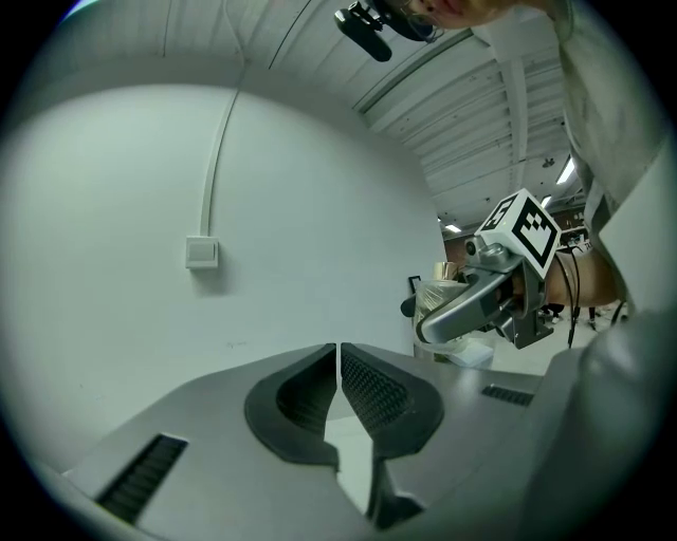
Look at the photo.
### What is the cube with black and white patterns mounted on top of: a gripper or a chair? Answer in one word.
Gripper

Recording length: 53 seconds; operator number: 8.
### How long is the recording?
53 seconds

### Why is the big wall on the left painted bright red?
It isn't red; it's white.

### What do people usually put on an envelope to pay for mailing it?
A postage stamp

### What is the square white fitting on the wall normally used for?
It is normally used to turn lights or other electrical devices on and off.

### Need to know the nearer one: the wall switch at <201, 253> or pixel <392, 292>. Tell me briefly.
The wall switch at <201, 253>, by the look of it.

